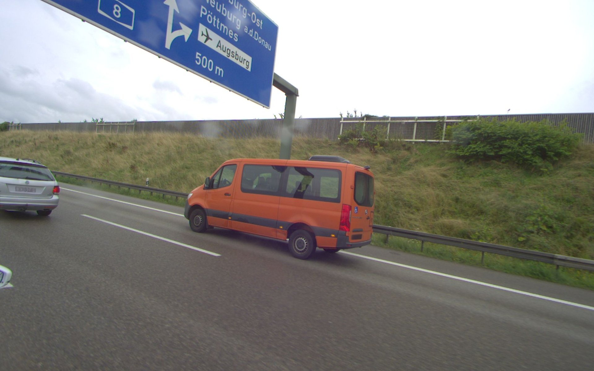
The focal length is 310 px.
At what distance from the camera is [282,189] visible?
9.09 m

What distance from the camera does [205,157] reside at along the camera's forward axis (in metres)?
28.9

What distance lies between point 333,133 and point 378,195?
21.4 metres

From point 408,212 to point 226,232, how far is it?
10.4 meters

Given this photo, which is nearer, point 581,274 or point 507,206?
point 581,274

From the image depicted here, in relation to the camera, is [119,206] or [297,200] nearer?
[297,200]

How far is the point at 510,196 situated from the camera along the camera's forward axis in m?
15.1

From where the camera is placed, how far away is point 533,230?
40.8ft

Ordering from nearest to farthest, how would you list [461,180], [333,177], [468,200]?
1. [333,177]
2. [468,200]
3. [461,180]

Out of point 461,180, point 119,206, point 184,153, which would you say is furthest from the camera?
point 184,153

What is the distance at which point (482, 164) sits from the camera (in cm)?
1816

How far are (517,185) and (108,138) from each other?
47.1 meters

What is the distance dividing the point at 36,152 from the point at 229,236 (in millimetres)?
49843

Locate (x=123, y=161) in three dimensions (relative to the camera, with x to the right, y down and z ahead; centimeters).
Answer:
(-1892, -333, 3312)

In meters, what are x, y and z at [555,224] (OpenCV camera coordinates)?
(10.76, 1.25, 12.80)

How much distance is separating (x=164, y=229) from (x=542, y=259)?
11.6 meters

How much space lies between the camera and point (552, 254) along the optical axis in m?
11.6

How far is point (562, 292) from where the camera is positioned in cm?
766

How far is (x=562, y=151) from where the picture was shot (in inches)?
648

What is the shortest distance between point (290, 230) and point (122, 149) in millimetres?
35845

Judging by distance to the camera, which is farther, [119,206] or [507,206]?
[507,206]

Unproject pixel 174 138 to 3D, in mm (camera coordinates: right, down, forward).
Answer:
(-14567, -6216, 35954)

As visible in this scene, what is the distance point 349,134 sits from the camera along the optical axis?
79.7 feet
